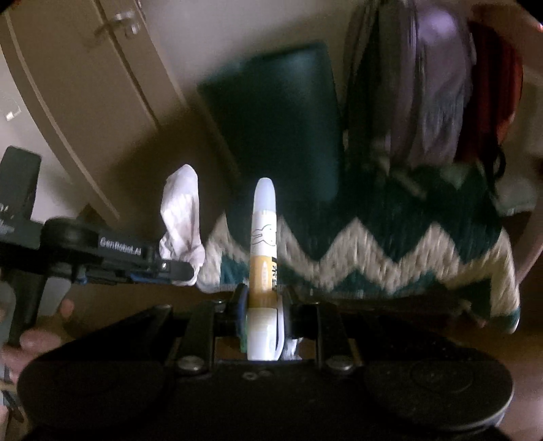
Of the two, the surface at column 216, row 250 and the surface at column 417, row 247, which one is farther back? the surface at column 216, row 250
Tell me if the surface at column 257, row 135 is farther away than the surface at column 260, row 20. no
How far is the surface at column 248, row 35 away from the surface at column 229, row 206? 53.2 cm
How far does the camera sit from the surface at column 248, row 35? 58.5 cm
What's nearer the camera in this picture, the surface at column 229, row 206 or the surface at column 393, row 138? the surface at column 393, row 138
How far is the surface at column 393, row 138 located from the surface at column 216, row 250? 42.8 cm
